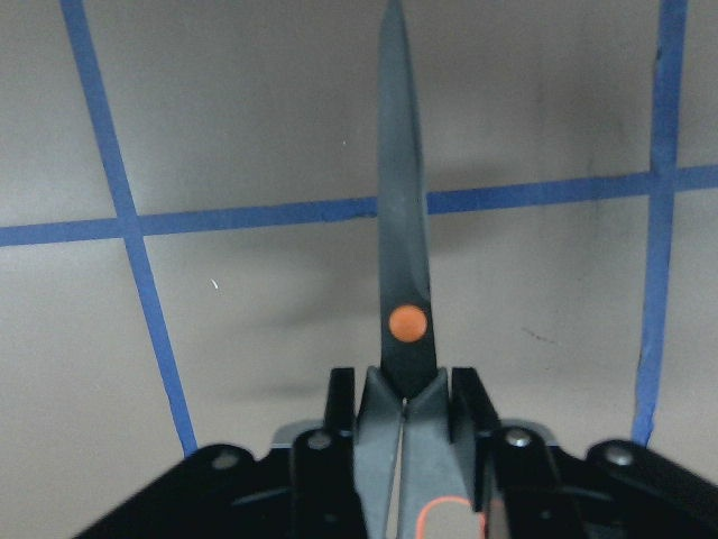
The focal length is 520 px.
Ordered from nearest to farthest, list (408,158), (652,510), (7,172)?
(652,510) < (408,158) < (7,172)

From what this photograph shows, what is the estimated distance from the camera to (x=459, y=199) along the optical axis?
0.748 feet

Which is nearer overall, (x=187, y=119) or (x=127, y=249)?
(x=187, y=119)

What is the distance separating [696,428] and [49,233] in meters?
0.326

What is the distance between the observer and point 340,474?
0.313 feet

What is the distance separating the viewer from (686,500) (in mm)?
90

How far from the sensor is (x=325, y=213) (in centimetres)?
23.5

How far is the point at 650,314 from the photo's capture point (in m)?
0.236

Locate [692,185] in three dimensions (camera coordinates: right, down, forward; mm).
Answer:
(139, -35, 218)

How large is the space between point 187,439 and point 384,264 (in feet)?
0.633

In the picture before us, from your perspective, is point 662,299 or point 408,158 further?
point 662,299

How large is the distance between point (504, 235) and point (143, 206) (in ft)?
0.546

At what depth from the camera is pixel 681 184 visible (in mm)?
218

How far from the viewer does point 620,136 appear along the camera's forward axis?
0.215 meters

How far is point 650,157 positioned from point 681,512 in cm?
16.8

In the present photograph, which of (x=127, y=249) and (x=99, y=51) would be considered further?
(x=127, y=249)

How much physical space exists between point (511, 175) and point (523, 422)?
0.134m

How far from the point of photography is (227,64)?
221mm

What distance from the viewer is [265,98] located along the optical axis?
0.732 feet

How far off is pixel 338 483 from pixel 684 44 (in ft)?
0.700

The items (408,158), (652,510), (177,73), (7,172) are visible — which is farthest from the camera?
(7,172)

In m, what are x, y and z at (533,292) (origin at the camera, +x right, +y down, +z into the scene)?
(0.077, 0.011, 0.237)

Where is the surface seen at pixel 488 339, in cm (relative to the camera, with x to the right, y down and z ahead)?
(5.9, 3.4, 24.6)
